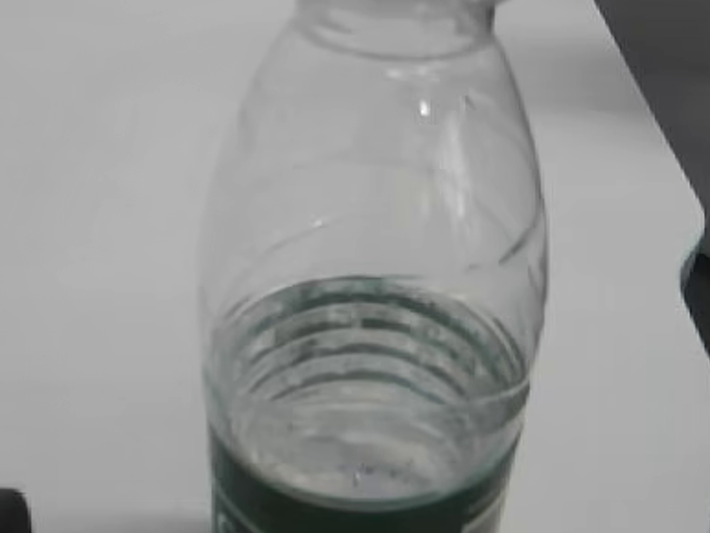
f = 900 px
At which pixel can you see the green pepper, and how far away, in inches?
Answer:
There isn't a green pepper in this view.
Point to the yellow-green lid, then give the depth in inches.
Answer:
I can't spot any yellow-green lid.
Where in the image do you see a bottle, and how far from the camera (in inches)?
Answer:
column 374, row 425, 5 inches
